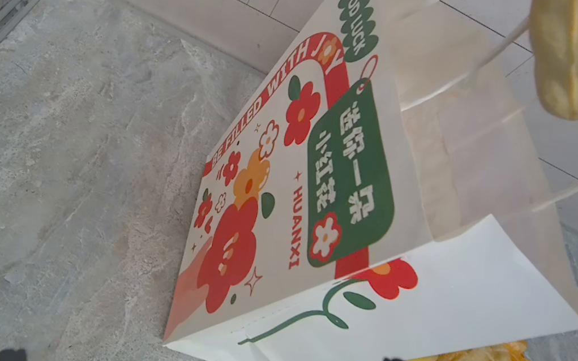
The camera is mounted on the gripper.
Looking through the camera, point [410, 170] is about 0.173 metres away.
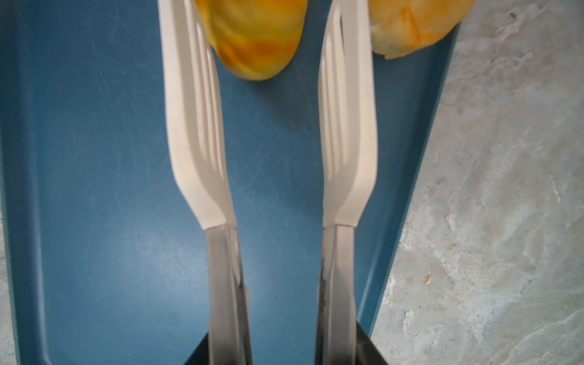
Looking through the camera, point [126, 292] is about 0.157 metres away.
